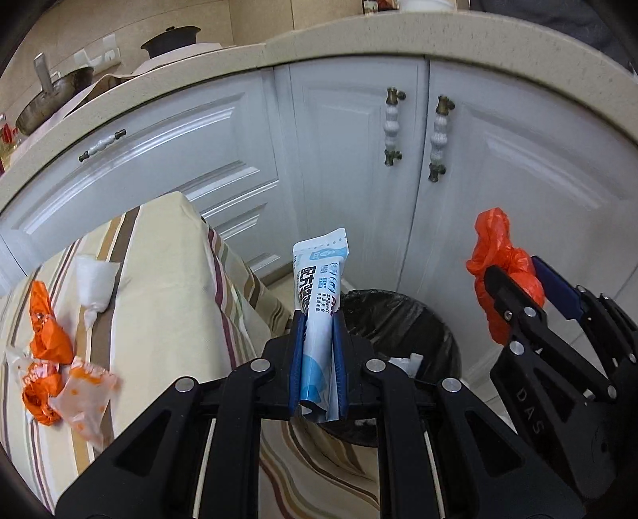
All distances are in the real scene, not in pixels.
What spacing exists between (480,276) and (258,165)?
593 mm

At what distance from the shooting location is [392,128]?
290mm

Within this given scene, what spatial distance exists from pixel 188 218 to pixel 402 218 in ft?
1.098

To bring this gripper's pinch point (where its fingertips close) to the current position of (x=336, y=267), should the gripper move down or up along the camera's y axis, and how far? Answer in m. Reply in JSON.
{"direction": "up", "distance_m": 0.029}

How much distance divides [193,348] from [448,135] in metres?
0.354

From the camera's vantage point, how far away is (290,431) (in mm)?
256

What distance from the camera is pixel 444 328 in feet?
1.226

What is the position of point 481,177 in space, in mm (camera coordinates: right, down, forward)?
(204, -102, 251)

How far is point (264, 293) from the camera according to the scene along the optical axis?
0.484m

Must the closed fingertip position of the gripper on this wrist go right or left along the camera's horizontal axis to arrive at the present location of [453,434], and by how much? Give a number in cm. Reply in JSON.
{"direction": "right", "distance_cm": 3.5}

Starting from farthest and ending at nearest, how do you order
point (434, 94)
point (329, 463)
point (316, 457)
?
point (329, 463)
point (316, 457)
point (434, 94)

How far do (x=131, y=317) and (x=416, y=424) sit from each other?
0.214 metres

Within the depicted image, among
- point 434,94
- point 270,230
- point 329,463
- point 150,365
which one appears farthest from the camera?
point 270,230

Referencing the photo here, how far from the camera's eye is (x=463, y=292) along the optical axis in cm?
36.1

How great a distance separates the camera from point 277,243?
797mm

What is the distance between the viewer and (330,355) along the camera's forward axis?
0.102 m

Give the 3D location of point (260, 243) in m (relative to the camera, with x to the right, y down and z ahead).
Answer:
(-0.185, -0.046, 0.749)

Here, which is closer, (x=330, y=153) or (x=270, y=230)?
(x=330, y=153)

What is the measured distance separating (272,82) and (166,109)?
26.0cm

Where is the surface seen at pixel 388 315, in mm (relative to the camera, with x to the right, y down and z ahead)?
(126, 105, 433)

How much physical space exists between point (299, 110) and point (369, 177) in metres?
0.239

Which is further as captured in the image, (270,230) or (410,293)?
(270,230)

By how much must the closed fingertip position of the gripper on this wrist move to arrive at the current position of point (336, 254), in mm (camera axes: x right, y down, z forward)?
(11, -37, 33)

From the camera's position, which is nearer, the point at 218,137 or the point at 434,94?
the point at 434,94

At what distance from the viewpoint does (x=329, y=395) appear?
0.092 metres

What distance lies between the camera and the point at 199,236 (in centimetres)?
24.7

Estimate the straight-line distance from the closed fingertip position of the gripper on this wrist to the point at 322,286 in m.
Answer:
0.019
